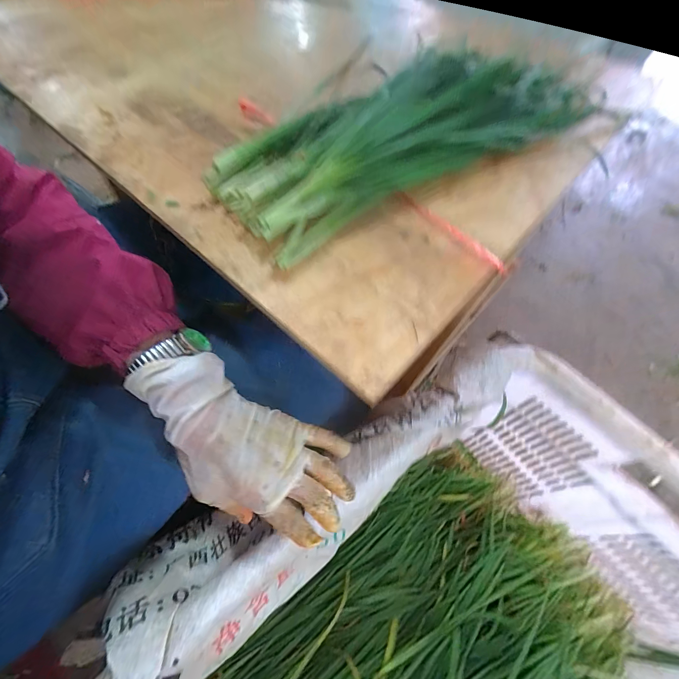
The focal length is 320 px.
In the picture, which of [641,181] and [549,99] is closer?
[549,99]

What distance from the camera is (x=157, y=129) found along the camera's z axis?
13.50 inches

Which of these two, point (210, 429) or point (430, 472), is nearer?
point (210, 429)

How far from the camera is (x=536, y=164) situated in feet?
1.016

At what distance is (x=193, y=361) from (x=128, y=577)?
22.4cm

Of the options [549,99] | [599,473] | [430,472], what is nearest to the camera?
[549,99]

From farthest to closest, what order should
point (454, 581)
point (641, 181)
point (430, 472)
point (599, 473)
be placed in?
point (641, 181) > point (430, 472) > point (454, 581) > point (599, 473)

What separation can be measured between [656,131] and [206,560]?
171.3cm

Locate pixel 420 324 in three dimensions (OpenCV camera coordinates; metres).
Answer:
(0.057, -0.011, 0.227)

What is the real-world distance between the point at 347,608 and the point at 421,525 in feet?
0.511

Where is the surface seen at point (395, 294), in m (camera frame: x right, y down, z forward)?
(0.042, -0.033, 0.239)

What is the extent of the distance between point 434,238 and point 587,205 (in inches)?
42.20

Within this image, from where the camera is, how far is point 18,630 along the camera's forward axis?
9.29 inches

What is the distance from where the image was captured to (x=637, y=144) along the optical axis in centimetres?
111.1

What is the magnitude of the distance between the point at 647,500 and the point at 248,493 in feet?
1.489

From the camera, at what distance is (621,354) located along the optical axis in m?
0.781

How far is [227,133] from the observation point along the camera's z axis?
342 mm

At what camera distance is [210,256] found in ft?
0.845

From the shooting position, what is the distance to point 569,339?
0.807 m

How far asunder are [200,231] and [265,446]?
18.4cm

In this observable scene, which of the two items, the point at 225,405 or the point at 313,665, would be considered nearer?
the point at 225,405

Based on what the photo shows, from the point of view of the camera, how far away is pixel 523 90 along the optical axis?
13.45 inches

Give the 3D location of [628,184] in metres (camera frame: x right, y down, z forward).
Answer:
(0.931, -0.499, 1.042)
